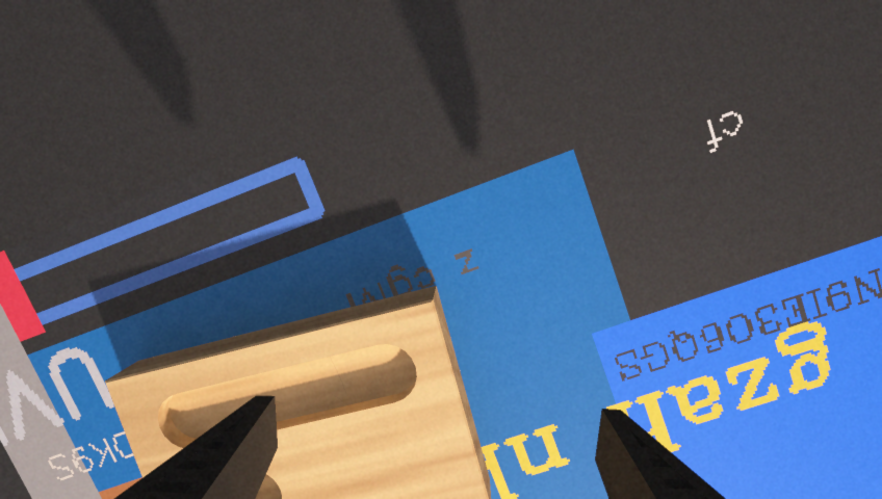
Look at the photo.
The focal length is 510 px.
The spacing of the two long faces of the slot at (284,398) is 0.016 meters.
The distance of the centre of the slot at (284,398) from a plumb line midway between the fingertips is 0.041 meters.
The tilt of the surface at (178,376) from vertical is 90°.
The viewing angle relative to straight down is 10°.
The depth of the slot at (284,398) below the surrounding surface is 0.005 meters.
